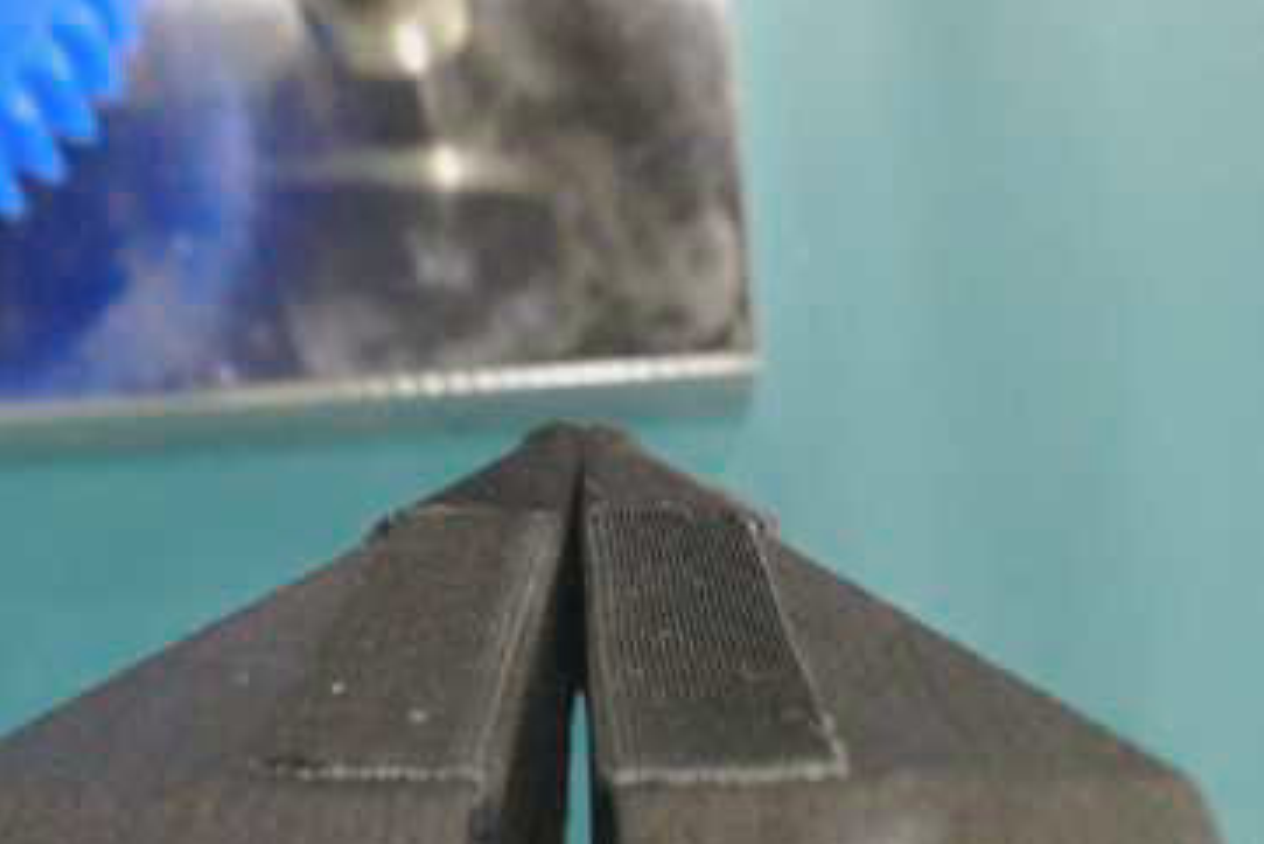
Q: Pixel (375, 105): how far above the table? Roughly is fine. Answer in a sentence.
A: It's 26 mm up.
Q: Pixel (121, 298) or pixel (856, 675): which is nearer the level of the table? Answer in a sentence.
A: It's pixel (121, 298).
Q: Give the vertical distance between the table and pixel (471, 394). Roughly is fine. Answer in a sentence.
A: Its height is 21 mm.
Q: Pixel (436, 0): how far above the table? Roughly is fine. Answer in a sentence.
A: It's 49 mm up.
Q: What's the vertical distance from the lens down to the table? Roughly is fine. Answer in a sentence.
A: It's 307 mm up.
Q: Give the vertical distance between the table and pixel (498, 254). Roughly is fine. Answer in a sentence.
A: It's 25 mm up.
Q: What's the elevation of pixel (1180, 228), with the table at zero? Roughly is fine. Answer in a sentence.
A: Its height is 0 mm.
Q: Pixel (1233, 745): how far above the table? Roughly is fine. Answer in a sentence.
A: Its height is 0 mm.
